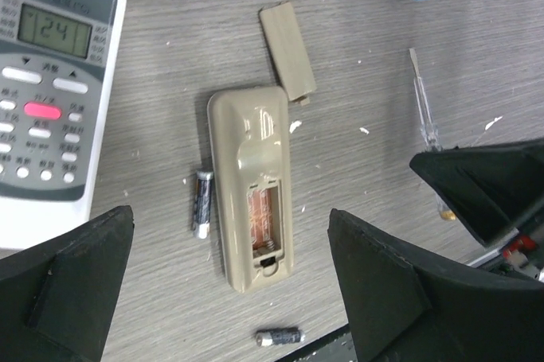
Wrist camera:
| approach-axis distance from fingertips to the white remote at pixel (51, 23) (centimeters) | 6.2 |
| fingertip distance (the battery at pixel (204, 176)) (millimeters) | 58 |
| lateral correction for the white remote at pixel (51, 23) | left |
